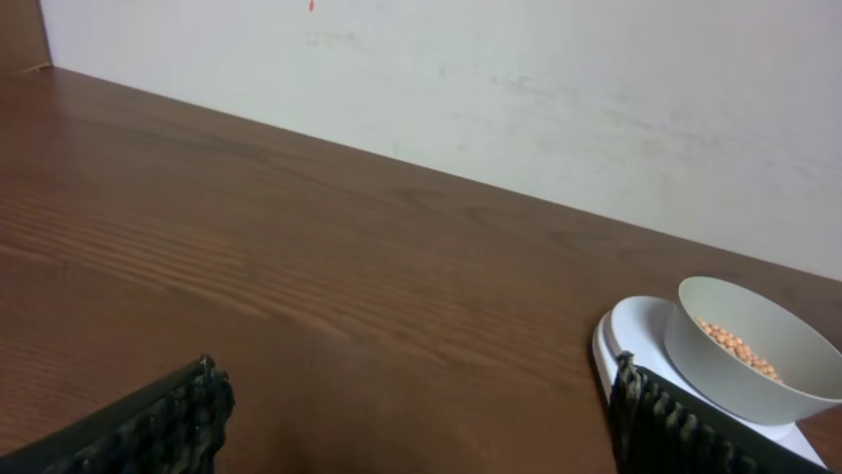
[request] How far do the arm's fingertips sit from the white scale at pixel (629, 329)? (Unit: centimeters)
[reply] 29.5
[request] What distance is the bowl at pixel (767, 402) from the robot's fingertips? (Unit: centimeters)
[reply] 28.3
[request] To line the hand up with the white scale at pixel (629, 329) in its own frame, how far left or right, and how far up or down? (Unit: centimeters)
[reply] 16.3 right, then 14.1 down
